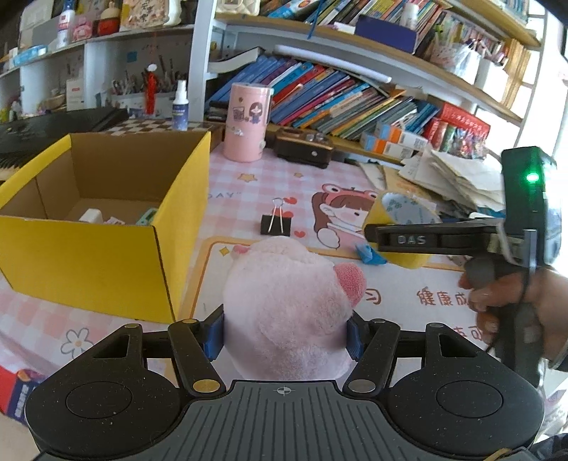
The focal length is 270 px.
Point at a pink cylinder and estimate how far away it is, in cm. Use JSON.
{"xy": [249, 122], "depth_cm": 47.0}
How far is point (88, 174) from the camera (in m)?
0.317
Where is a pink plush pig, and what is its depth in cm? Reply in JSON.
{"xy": [288, 309], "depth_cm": 11.2}
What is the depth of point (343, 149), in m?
0.630
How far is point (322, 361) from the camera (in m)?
0.112
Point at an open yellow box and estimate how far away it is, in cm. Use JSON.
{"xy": [107, 248], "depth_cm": 15.9}
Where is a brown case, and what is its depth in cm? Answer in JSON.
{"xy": [304, 147], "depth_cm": 54.5}
